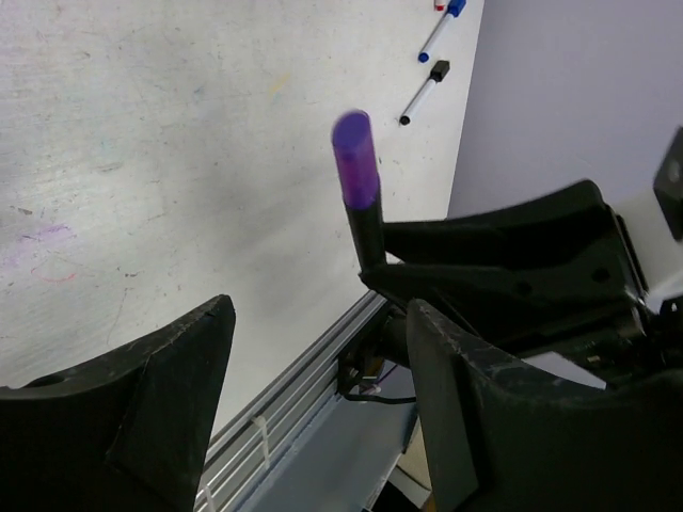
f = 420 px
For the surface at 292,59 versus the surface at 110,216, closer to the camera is the surface at 110,216.
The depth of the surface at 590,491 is 1.9 inches.
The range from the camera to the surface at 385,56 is 14.1 inches.
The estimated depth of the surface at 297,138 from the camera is 11.3 inches.
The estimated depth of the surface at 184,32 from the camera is 7.5 inches.
